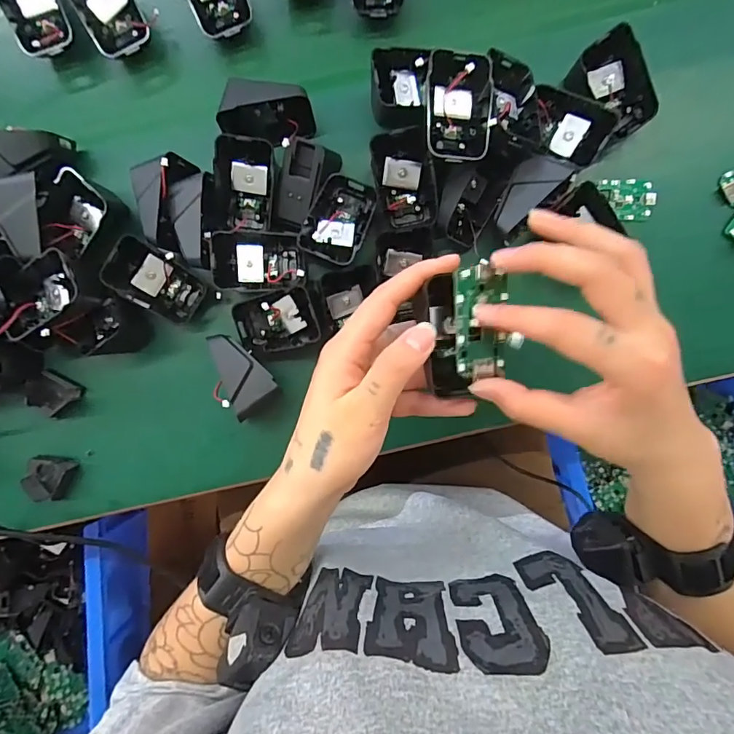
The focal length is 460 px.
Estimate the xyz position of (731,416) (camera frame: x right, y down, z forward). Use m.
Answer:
(0.588, 0.079, 0.741)

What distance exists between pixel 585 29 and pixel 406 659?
0.475 metres

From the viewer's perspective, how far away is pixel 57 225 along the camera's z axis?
355 mm

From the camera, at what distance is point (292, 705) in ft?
0.673

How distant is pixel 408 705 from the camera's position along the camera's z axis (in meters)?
0.194

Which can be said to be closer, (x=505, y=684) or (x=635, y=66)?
(x=505, y=684)

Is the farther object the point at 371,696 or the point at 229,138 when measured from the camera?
the point at 229,138

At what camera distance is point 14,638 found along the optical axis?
68.2 cm

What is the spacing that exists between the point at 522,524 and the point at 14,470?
0.461 m

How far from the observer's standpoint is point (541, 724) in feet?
0.605

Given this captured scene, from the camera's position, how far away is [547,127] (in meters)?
0.354

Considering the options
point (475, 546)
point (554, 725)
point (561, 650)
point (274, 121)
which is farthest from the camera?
point (274, 121)

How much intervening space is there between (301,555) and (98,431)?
22.0cm

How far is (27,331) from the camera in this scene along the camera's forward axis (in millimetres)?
335

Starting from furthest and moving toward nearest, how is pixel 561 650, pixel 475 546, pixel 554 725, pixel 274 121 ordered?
1. pixel 274 121
2. pixel 475 546
3. pixel 561 650
4. pixel 554 725

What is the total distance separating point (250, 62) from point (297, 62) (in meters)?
0.040

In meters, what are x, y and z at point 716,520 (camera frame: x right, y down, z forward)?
(0.204, 0.090, 0.268)

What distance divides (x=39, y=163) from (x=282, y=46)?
0.712 feet

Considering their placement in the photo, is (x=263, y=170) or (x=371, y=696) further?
(x=263, y=170)

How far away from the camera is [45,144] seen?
34.8 cm

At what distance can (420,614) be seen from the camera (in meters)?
0.242

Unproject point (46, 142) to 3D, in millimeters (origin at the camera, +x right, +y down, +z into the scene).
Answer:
(-242, -170, 348)
